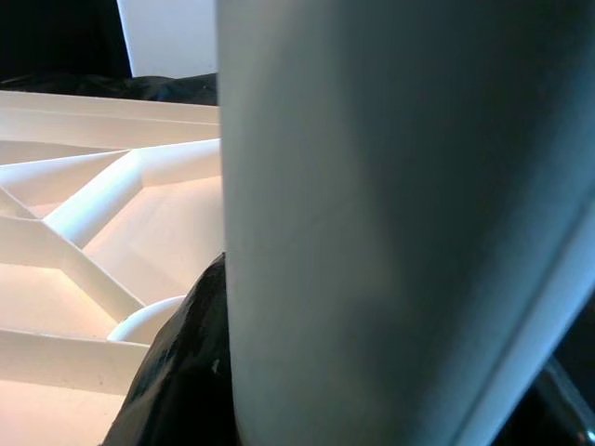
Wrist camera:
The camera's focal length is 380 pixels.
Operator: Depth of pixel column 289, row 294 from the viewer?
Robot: 55 mm
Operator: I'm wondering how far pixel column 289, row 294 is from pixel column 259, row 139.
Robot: 23 mm
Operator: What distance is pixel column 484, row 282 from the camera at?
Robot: 50 mm
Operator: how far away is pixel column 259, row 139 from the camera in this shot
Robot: 49 mm
